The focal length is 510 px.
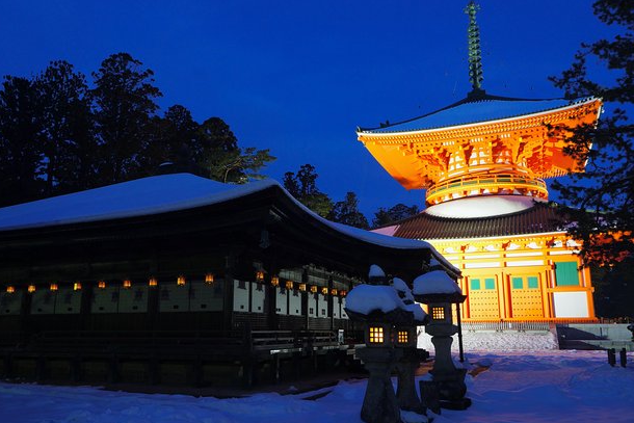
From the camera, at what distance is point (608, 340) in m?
27.6

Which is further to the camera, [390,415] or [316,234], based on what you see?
[316,234]

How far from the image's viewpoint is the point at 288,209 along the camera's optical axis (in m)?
13.6

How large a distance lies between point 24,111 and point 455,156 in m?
31.6

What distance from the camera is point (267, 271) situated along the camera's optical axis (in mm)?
16144

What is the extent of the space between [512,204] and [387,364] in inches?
1106

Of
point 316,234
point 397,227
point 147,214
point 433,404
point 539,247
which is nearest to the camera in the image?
point 433,404

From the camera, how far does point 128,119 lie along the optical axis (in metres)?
35.1

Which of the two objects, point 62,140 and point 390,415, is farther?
point 62,140

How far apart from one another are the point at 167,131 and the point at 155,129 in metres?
2.12

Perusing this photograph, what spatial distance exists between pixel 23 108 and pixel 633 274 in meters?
39.2

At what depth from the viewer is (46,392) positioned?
12169 millimetres

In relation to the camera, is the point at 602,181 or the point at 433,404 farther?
the point at 602,181

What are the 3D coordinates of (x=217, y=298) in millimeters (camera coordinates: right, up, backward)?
(-2834, -2492, -14474)

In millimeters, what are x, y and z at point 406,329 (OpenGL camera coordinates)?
(1779, -2347, -10100)

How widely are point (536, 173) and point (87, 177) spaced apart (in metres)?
33.0

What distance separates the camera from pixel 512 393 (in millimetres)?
13488

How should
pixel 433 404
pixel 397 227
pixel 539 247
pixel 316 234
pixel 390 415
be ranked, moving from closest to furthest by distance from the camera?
pixel 390 415, pixel 433 404, pixel 316 234, pixel 539 247, pixel 397 227

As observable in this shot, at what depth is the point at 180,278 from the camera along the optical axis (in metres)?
14.6

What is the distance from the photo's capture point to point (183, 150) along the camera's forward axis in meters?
22.5

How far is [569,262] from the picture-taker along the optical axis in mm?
30082

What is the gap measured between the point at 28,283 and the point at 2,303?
1.78 meters

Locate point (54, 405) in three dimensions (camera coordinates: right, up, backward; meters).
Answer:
(-5.34, -3.96, -10.27)
